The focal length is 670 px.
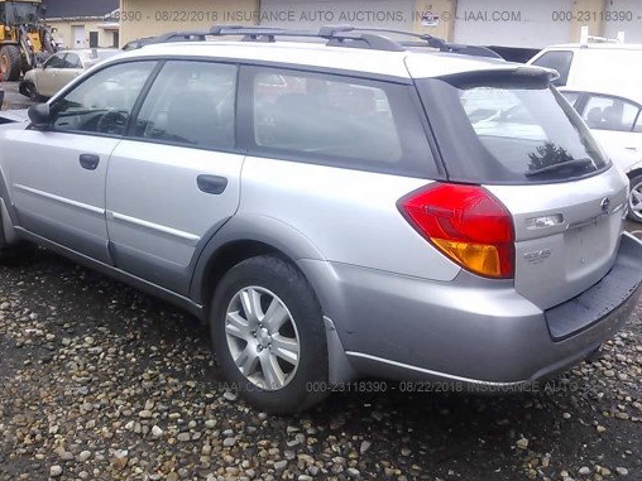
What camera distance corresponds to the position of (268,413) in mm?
3161

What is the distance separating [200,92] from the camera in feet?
11.5

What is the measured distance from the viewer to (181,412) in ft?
10.4

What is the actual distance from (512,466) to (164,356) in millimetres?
1884

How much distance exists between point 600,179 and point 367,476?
1.69m

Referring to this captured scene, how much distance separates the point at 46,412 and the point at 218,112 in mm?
1661

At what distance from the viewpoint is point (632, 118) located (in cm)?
772

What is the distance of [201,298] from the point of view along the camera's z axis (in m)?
3.36

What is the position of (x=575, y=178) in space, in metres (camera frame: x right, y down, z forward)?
(1.10, -0.27, 2.95)

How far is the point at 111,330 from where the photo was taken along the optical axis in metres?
3.97

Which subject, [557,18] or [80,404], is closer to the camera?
[80,404]

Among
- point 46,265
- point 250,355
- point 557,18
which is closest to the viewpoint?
point 250,355

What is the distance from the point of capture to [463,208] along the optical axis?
2.52 meters

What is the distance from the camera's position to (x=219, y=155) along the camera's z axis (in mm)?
3252

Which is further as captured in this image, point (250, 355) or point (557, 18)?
point (557, 18)

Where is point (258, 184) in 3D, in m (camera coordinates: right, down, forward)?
(-0.28, -0.25, 3.02)

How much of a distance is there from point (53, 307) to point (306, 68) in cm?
235

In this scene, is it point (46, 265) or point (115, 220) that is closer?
point (115, 220)

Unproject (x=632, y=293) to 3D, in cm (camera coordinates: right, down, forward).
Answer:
(146, 25, 322)

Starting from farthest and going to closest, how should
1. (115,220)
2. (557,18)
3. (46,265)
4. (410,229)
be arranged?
(557,18) > (46,265) > (115,220) > (410,229)

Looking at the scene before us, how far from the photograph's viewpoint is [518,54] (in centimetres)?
1445

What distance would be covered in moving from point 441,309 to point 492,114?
954mm

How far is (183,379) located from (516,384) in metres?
1.71
